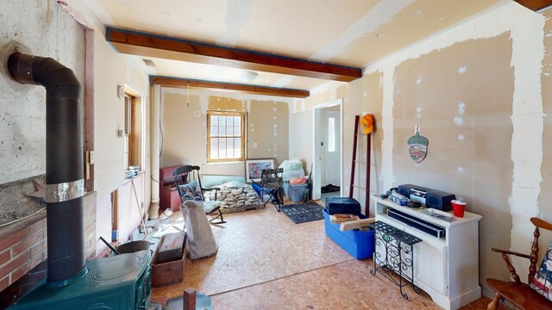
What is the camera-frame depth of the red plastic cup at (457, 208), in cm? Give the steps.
Edges: (458, 200), (458, 217)
True span across the line of sight ~ 15.1 cm
Apparent span = 217 - 200 = 17 px
Focal length ~ 210 px
Distance from the camera = focal length * true span / apparent span = 210 * 15.1 / 17 = 186.5 cm
